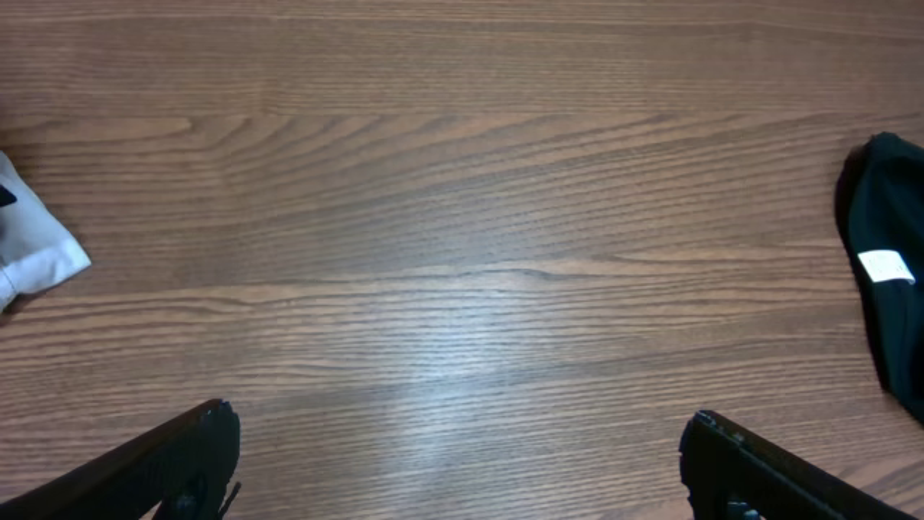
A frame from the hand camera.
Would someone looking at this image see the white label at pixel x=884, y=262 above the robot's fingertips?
Yes.
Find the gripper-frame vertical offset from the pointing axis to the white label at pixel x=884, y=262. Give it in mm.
Go 89 millimeters down.
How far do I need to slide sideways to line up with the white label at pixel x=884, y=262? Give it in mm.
Probably 331 millimeters to the right.
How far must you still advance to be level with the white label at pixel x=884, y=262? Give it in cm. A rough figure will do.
Looks like 26 centimeters.
